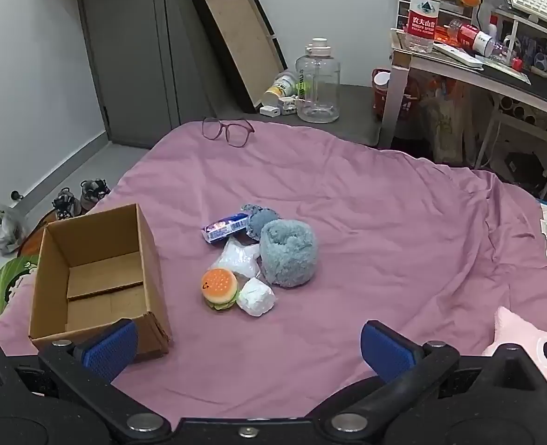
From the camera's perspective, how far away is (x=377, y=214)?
0.587 metres

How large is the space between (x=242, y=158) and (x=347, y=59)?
68.0 cm

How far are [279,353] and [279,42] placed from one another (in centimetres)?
111.3

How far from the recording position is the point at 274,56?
3.740 feet

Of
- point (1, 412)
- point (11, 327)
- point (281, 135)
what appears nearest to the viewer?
point (1, 412)

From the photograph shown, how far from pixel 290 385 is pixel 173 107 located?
4.664ft

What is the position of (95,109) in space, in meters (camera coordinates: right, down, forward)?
(-0.932, -0.612, 1.603)

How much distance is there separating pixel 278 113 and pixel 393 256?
598 mm

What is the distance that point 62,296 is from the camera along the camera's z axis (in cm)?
43.4

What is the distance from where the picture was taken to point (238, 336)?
0.420 metres

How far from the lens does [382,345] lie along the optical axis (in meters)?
0.116

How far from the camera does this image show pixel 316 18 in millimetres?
1048

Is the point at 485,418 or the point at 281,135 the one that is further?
the point at 281,135

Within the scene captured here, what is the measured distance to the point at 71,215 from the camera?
118.5 cm

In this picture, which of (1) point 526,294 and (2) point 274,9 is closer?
(1) point 526,294

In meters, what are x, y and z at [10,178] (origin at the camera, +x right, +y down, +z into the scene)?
(-1.151, -0.211, 1.207)

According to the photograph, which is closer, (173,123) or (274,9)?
(274,9)

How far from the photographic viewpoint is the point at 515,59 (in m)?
0.647

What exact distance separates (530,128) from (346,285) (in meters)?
0.855

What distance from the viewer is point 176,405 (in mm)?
354

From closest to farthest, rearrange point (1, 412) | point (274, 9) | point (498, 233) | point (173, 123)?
point (1, 412), point (498, 233), point (274, 9), point (173, 123)

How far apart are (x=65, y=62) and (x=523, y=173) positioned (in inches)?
77.53

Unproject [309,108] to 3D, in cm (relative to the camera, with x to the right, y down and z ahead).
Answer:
(10.2, -31.3, 92.2)
